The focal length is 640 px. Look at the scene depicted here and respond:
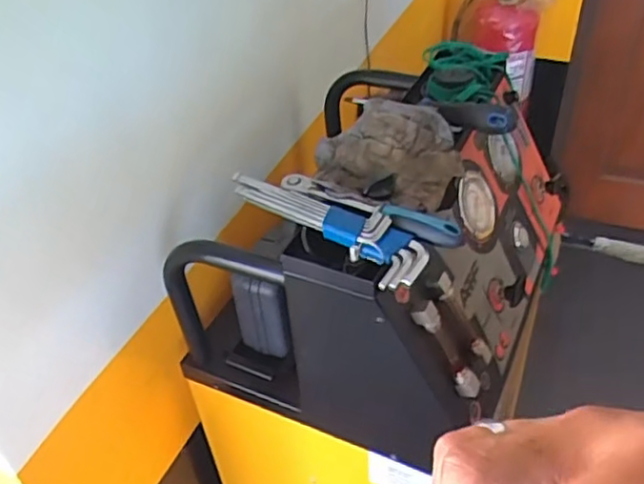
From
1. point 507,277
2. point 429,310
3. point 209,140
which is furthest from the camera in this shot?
point 209,140

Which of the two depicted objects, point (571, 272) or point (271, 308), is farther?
point (571, 272)

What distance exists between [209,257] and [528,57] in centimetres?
112.1

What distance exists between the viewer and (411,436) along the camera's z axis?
0.657 m

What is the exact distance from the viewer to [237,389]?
76.6cm

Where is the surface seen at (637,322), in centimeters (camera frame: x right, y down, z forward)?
(86.0, 21.9, 175.4)

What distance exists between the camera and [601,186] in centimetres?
171.5

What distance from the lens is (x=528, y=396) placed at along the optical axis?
1695mm

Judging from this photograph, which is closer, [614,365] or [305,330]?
[305,330]

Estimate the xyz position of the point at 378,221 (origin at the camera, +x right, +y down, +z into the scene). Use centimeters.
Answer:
(5.0, -1.8, 56.3)

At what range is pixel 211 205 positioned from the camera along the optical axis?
33.22 inches

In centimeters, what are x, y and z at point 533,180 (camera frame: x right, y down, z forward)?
(27.4, -8.0, 83.5)

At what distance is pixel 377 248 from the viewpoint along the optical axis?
1.793 feet

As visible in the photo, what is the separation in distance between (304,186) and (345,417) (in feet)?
0.840

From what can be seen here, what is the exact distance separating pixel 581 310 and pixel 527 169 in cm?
108.4

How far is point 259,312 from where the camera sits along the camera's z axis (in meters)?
0.734

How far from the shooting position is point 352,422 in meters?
0.691

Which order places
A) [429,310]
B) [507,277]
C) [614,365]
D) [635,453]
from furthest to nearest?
[614,365], [507,277], [429,310], [635,453]

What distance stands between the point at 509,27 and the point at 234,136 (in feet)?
2.680

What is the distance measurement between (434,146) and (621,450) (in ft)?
1.604

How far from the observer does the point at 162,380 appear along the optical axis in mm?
809

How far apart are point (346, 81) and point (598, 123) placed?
1057 millimetres

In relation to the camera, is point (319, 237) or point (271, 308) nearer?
point (319, 237)
